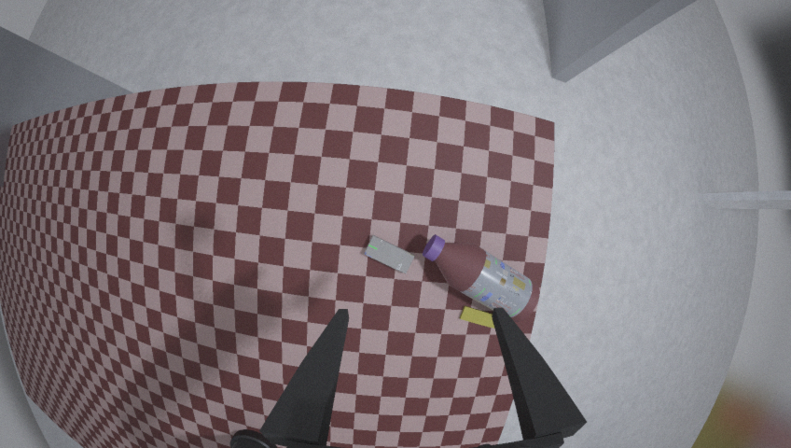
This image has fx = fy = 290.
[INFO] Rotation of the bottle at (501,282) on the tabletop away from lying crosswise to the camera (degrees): 31 deg
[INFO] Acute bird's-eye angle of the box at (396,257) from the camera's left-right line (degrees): 26 deg
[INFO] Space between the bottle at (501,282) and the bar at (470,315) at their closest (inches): 0.5 inches
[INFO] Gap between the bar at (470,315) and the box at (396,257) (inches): 3.8 inches
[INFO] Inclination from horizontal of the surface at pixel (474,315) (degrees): 1 deg
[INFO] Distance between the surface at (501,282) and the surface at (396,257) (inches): 5.2 inches
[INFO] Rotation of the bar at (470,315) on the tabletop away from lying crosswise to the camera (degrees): 20 deg
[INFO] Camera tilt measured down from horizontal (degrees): 85 deg
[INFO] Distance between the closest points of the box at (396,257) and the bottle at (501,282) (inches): 0.6 inches
